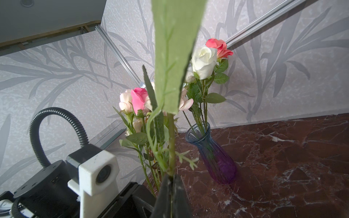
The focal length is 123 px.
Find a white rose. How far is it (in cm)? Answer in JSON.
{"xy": [204, 60], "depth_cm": 22.6}
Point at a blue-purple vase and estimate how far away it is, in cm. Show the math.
Position in the image: (211, 156)
Edge pixels: (202, 160), (221, 147)
Size in the image = √((221 - 202)² + (160 - 147)²) = 23 px
Real size ≈ 8.3 cm
Depth = focal length × real size / size in the image = 123 × 8.3 / 23 = 44.4 cm
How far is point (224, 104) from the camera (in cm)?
69.0
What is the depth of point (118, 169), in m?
0.15
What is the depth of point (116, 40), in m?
0.86
